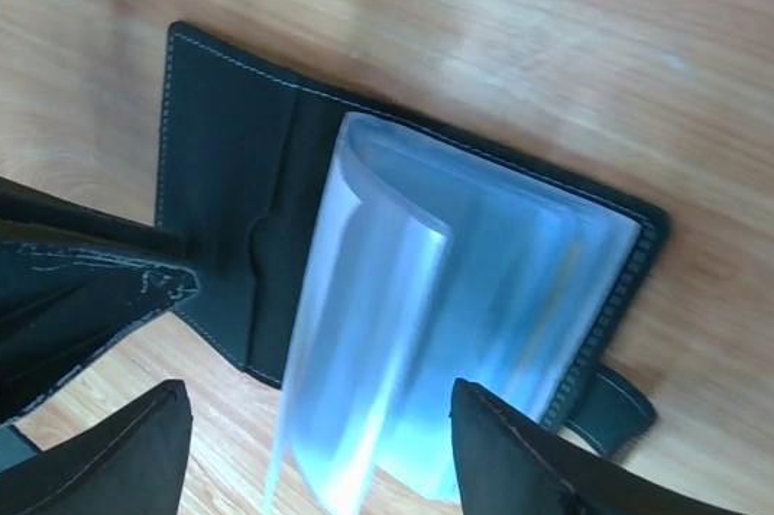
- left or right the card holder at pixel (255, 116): left
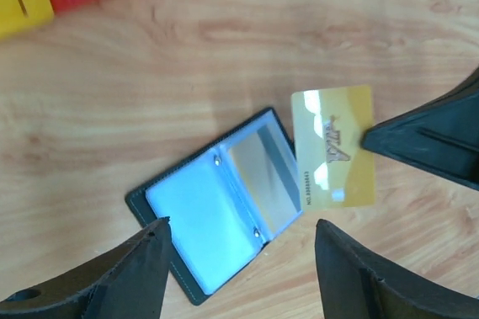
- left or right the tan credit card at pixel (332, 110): right
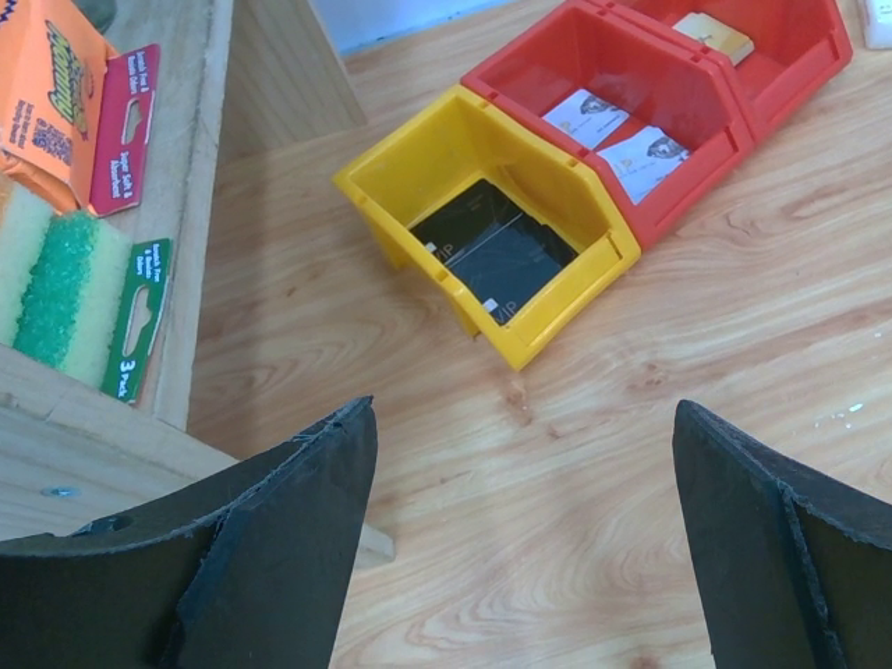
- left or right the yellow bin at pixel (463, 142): left
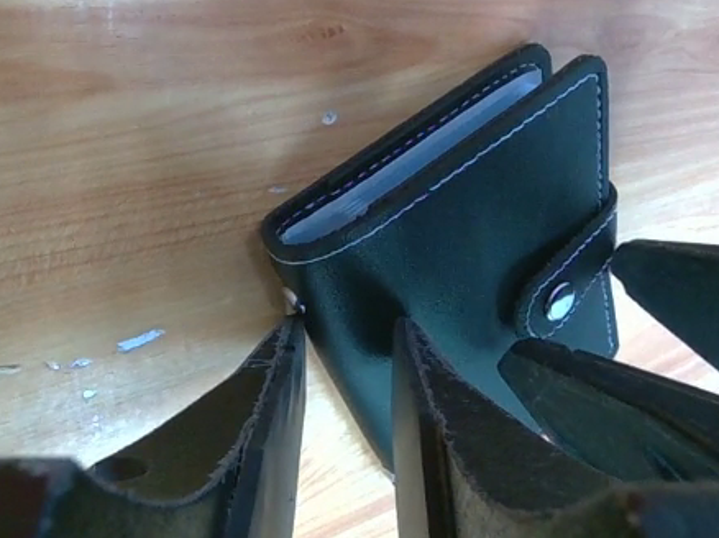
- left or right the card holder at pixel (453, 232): right
